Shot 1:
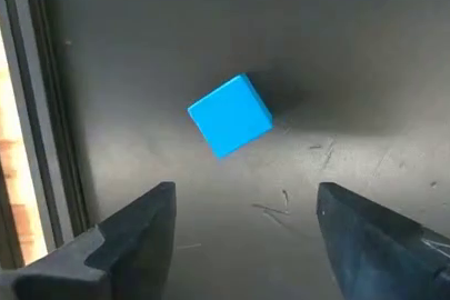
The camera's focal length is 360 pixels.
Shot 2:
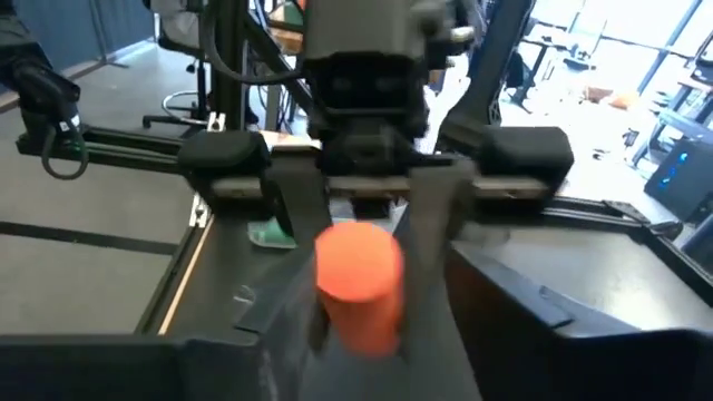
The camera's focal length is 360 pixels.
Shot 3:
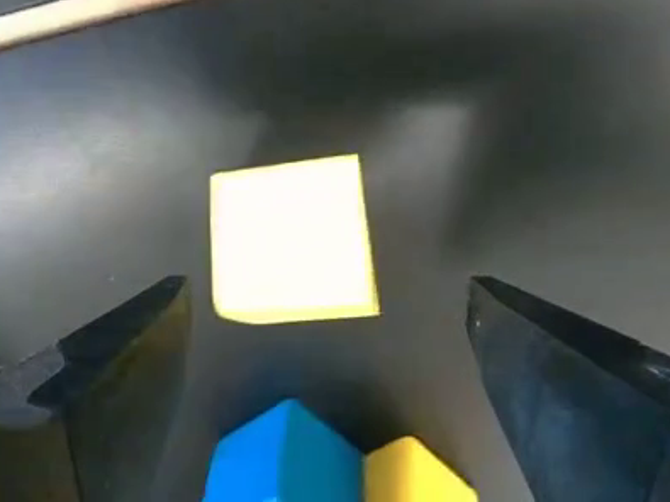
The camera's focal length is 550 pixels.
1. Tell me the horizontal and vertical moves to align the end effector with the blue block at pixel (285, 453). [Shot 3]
To face the blue block at pixel (285, 453) head-on, the hand should translate 9 mm left and 44 mm down.
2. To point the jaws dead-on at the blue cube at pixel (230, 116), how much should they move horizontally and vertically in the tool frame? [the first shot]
The gripper is lined up with the blue cube at pixel (230, 116) once it moves 3 mm left and 6 mm up.
